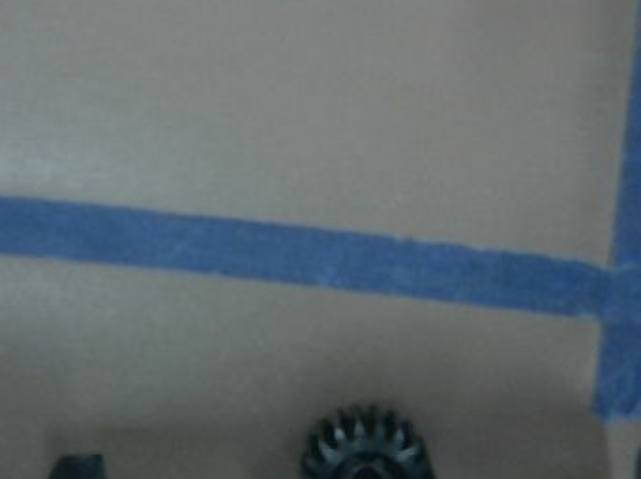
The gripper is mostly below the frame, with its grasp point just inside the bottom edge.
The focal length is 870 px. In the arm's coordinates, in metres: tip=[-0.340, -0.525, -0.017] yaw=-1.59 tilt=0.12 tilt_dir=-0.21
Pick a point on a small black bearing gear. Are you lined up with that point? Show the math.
Small black bearing gear: pixel (364, 464)
Spot straight below the gripper: (364, 469)
Offset right in the picture ≈ -0.002 m
Offset up in the picture ≈ 0.007 m
Picture right, in the arm's axes = (cos(yaw), sin(yaw)) = (cos(-1.59), sin(-1.59)) = (-0.019, -1.000)
Picture up, in the arm's axes = (-sin(yaw), cos(yaw)) = (1.000, -0.019)
Move = offset right × picture right + offset up × picture up = -0.002 × (-0.019, -1.000) + 0.007 × (1.000, -0.019) = (0.007, 0.002) m
New position = tip + move = (-0.340, -0.525) + (0.007, 0.002) = (-0.333, -0.523) m
Length of the move = √(0.007² + 0.002²) = 0.007 m
Lined up (within 0.02 m)? 0.007 < 0.02, so yes
